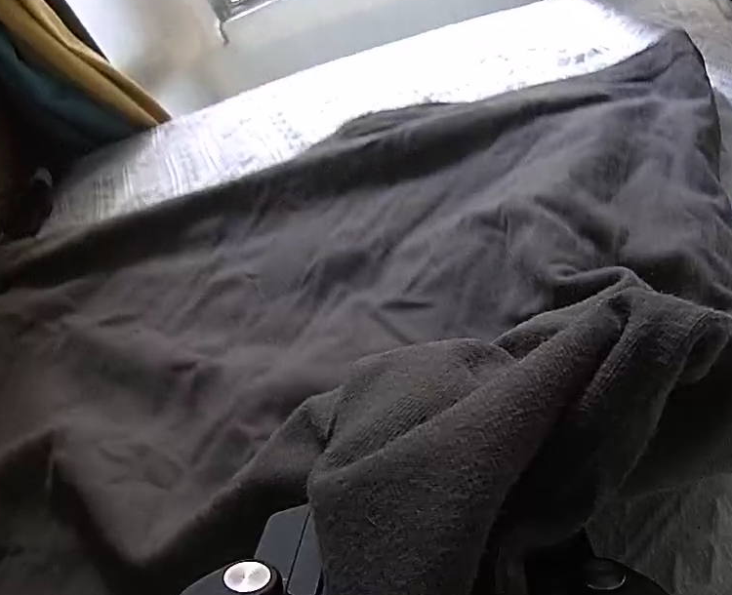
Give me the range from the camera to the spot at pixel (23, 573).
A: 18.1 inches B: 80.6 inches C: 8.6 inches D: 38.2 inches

C: 8.6 inches

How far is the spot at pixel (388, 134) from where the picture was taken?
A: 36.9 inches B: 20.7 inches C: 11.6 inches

C: 11.6 inches

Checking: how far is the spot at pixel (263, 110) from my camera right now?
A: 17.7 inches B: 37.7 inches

A: 17.7 inches

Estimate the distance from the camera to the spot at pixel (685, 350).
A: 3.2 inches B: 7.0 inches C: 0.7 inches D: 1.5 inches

A: 3.2 inches

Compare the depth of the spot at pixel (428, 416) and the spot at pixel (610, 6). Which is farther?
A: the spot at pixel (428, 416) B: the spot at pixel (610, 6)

B: the spot at pixel (610, 6)

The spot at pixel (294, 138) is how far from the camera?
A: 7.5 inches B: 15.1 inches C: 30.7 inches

B: 15.1 inches

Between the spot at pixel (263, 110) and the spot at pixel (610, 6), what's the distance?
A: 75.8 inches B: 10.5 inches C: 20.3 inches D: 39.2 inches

B: 10.5 inches

